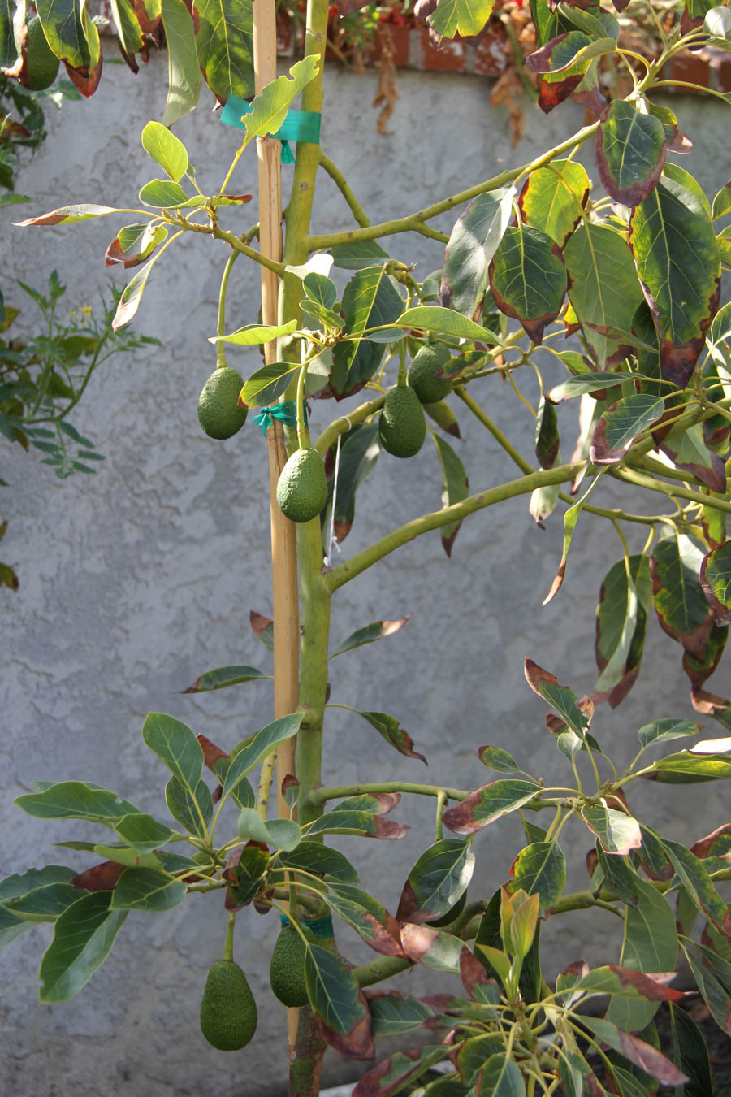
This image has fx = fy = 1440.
Checking: how far is the teal plant tie seen at (286,129) from my camera right now?
~4.4 feet.
Can you tell how far the green leaf seen at (677,272) is from the camera?
~4.0 feet.
Would the fruit stem seen at (222,310) be more than 6 feet from the camera in this shot?
No.
